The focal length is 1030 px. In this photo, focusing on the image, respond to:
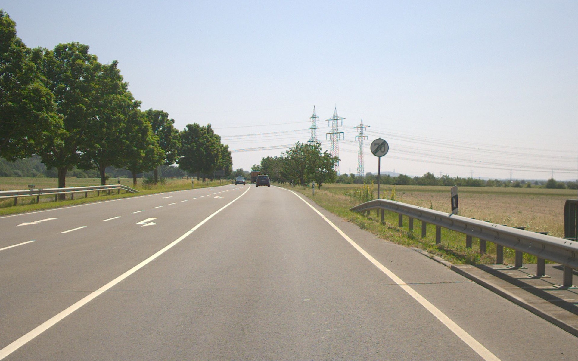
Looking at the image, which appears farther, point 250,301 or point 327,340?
point 250,301

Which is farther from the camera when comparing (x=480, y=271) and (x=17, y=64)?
(x=17, y=64)

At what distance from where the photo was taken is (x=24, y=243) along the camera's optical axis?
71.2 ft

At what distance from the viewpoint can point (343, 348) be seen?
8740mm

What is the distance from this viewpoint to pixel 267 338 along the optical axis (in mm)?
9194

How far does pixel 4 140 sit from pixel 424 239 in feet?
95.0

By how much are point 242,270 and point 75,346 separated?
23.7 feet

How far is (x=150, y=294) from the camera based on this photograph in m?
12.6

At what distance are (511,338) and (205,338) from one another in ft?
9.00

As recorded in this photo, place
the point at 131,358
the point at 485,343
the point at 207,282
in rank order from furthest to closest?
the point at 207,282
the point at 485,343
the point at 131,358

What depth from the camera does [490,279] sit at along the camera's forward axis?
13987 millimetres

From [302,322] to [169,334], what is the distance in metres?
1.43

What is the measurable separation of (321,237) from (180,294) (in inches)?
461

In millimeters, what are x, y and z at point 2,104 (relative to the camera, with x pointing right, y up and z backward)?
(-12915, 3247, -46815)

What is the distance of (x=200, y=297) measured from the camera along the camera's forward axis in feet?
40.2

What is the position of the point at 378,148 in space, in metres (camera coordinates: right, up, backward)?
(2.97, 0.92, -33.54)

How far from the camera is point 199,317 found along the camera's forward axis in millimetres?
10708

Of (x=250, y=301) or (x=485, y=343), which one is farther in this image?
(x=250, y=301)

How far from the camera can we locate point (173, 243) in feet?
72.7

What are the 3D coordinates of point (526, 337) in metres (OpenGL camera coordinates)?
(2.16, -1.43, -9.29)

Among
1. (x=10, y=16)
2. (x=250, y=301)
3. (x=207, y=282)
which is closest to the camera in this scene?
(x=250, y=301)

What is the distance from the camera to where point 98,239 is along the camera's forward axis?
22778 millimetres

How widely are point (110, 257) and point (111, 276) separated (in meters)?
3.46
